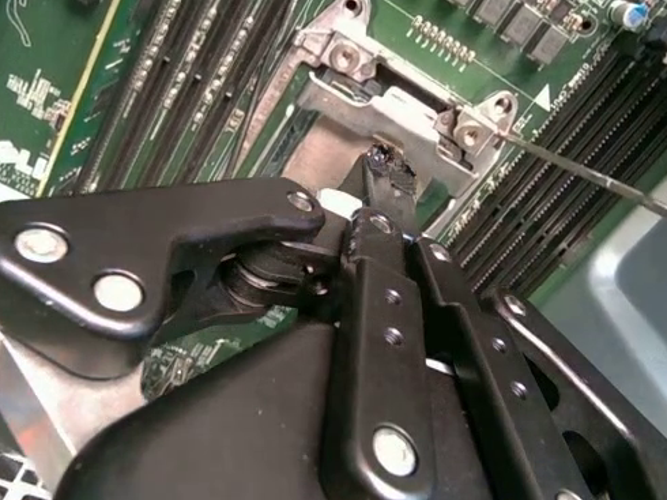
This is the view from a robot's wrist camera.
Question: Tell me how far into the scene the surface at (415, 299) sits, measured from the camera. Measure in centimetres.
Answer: Along the camera's viewing axis, the surface at (415, 299) is 9.8cm out.

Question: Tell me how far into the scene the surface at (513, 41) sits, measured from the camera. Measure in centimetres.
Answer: Along the camera's viewing axis, the surface at (513, 41) is 15.1cm out.

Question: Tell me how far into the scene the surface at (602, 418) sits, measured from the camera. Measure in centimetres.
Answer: Along the camera's viewing axis, the surface at (602, 418) is 9.9cm out.

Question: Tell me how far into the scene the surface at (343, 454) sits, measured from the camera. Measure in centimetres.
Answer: Along the camera's viewing axis, the surface at (343, 454) is 6.2cm out.

